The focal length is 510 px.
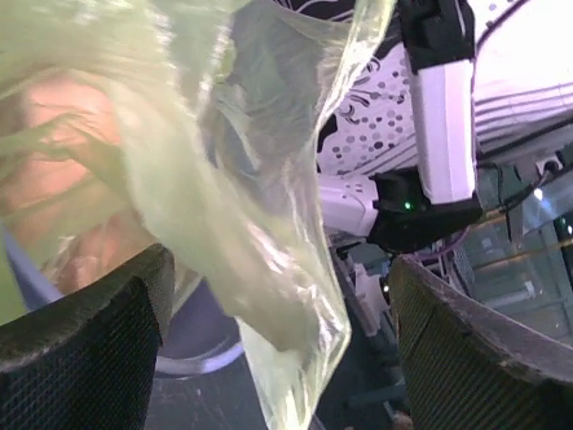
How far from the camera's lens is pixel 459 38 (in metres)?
0.437

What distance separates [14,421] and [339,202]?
538 millimetres

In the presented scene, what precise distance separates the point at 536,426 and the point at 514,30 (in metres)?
0.837

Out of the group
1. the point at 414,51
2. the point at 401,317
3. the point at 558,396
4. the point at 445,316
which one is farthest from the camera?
the point at 414,51

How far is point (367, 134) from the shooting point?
89.6 cm

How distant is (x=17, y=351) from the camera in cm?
7.2

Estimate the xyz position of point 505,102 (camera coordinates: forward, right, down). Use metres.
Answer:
(0.832, 0.365, -0.187)

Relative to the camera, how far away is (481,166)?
2.844ft

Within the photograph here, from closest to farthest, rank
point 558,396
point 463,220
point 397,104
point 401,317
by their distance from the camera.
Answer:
point 558,396, point 401,317, point 463,220, point 397,104

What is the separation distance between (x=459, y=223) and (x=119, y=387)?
52.8 cm

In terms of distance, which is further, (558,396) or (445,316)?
(445,316)

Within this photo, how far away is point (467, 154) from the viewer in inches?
21.05

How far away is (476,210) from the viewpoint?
1.854 ft

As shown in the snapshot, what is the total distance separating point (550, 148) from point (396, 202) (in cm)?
41.9

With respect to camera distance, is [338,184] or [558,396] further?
[338,184]

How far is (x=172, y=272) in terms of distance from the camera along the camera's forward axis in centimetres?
15.1

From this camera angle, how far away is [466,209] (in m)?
0.565

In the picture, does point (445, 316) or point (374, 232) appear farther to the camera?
point (374, 232)

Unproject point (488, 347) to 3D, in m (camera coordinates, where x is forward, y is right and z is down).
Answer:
(0.081, 0.033, 0.021)

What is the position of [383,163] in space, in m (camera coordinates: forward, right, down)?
(0.924, 0.178, -0.094)

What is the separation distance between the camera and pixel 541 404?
62 mm

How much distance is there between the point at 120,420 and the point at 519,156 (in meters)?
0.878

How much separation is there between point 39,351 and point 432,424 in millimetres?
77
